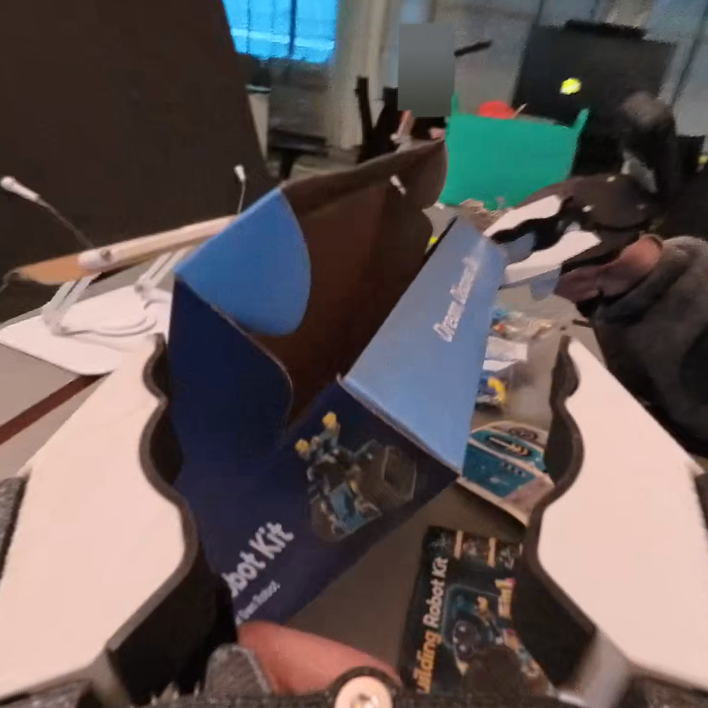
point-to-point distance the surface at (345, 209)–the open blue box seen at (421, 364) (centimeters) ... 18.4
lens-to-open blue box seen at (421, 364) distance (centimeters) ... 21.9
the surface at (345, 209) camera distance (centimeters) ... 36.6
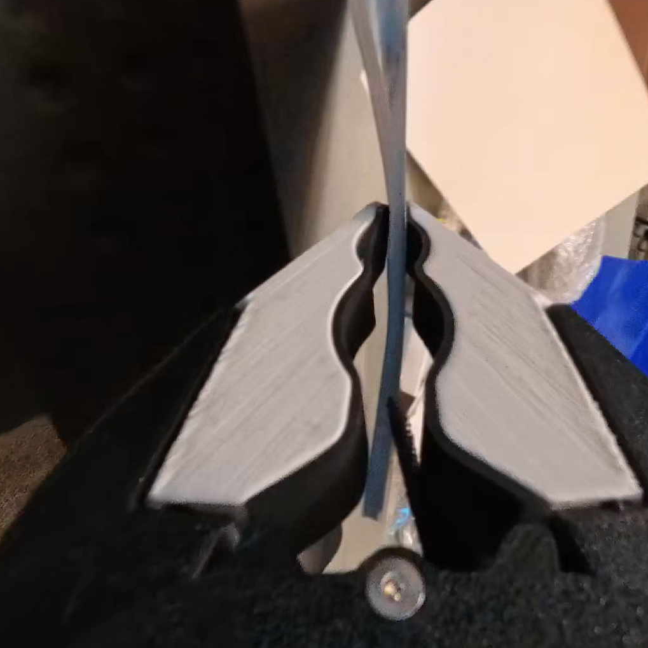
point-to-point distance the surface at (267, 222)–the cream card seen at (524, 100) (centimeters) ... 16.7
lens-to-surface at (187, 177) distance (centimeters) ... 17.7
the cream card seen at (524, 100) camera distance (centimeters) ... 26.2
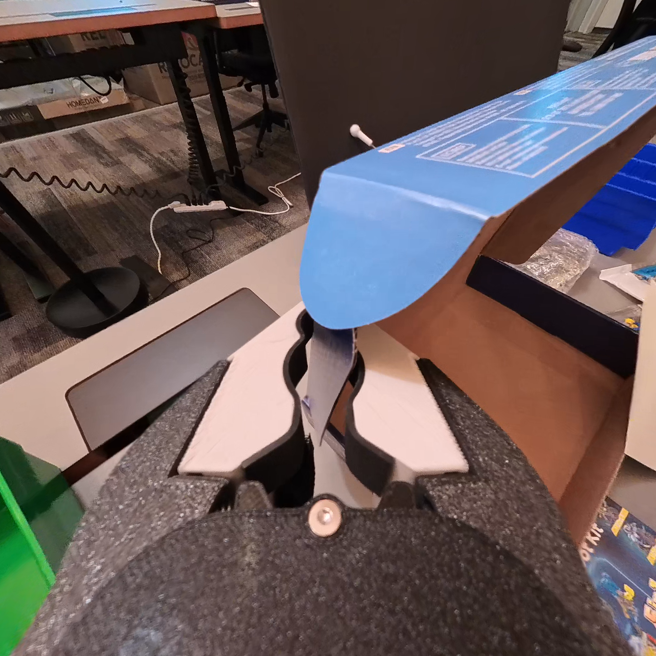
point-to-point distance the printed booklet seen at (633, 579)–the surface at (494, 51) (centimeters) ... 55.9
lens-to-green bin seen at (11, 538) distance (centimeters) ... 25.4
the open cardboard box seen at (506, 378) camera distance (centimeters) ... 34.6
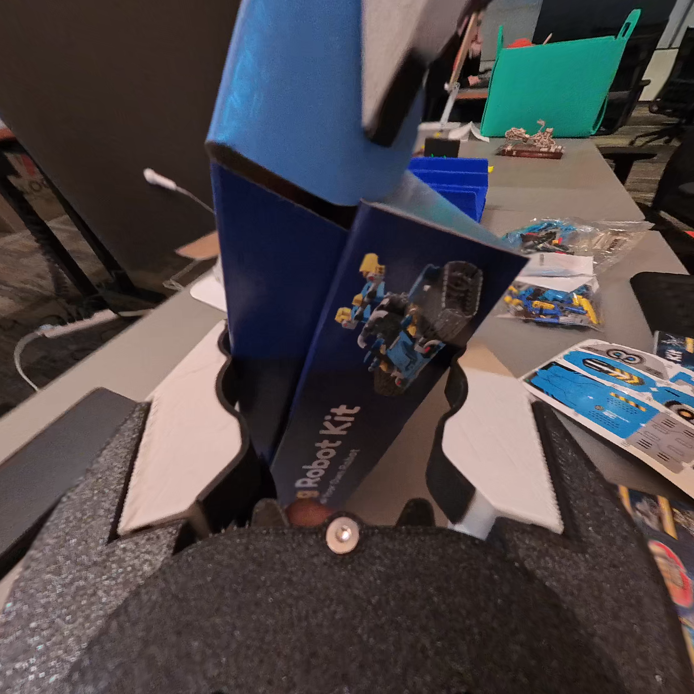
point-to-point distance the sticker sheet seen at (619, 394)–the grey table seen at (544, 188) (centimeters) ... 70.0
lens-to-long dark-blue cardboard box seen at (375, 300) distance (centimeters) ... 8.7
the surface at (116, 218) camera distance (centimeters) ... 26.3
